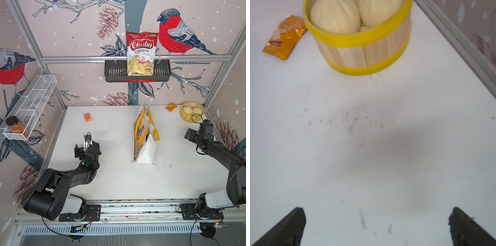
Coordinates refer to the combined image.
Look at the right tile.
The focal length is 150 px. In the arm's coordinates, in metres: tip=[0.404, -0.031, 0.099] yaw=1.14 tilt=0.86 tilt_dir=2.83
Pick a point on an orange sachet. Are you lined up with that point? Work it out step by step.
Orange sachet: at (285, 37)
Going straight down, the gripper lands at: (385, 206)
Offset right in the image ≈ -0.188 m
Offset up in the image ≈ 0.271 m
Image right, in the arm's axes = (cos(yaw), sin(yaw)) = (cos(1.14), sin(1.14)) = (0.418, 0.909)
Image up, in the arm's axes = (-sin(yaw), cos(yaw)) = (-0.909, 0.418)
Move = offset right * image right + offset up * image up = -0.188 * (0.418, 0.909) + 0.271 * (-0.909, 0.418) = (-0.325, -0.058) m
Target = tip + move = (0.404, -0.031) + (-0.325, -0.058) = (0.079, -0.089) m
Length of the move = sqrt((-0.325)^2 + (-0.058)^2) = 0.330 m
Lined up (within 0.02 m)? 0.330 >= 0.02, so no
